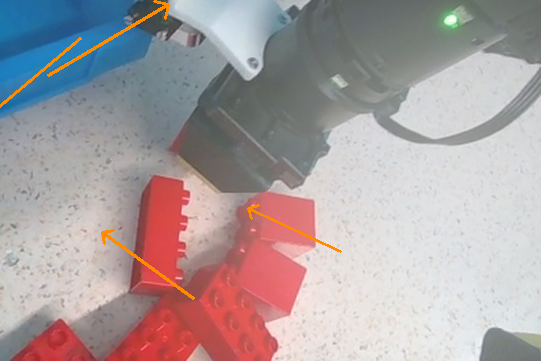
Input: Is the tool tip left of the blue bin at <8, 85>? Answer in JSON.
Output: {"result": false}
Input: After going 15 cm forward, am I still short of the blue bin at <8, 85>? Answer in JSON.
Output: {"result": true}
